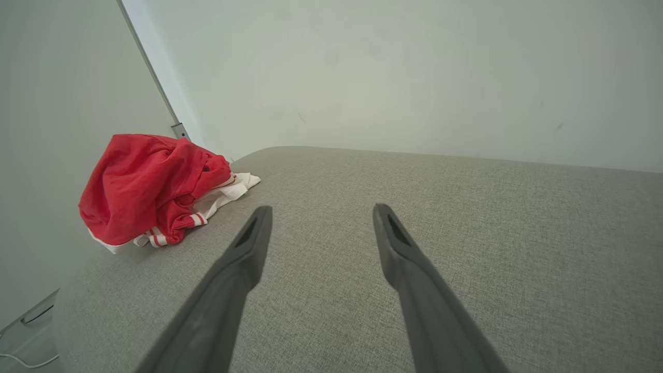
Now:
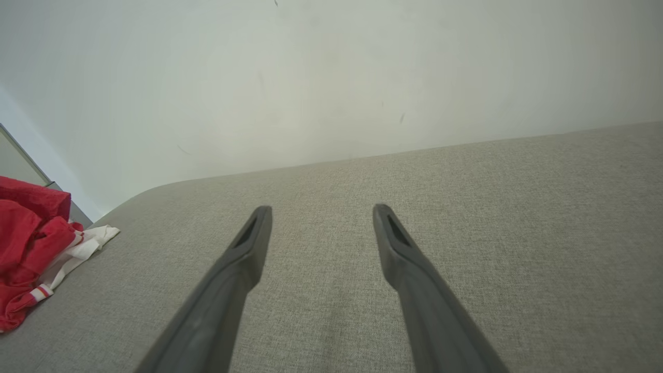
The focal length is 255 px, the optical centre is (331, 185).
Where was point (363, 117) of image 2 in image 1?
[513, 116]
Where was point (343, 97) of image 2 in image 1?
[496, 90]
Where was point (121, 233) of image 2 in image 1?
[262, 183]
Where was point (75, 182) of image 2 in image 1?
[197, 127]
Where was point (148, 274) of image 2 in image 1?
[305, 228]
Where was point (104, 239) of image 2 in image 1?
[248, 185]
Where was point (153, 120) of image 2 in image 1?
[281, 84]
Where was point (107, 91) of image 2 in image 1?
[247, 51]
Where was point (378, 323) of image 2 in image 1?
[608, 353]
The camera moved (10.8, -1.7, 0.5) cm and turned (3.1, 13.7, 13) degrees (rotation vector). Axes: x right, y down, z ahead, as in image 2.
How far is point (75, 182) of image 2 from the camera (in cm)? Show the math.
Same point in image 1: (197, 127)
Lens distortion: too large to triangulate
Depth: about 88.6 cm
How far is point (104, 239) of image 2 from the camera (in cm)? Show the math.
Same point in image 1: (248, 185)
Lens distortion: too large to triangulate
Depth: about 34.3 cm
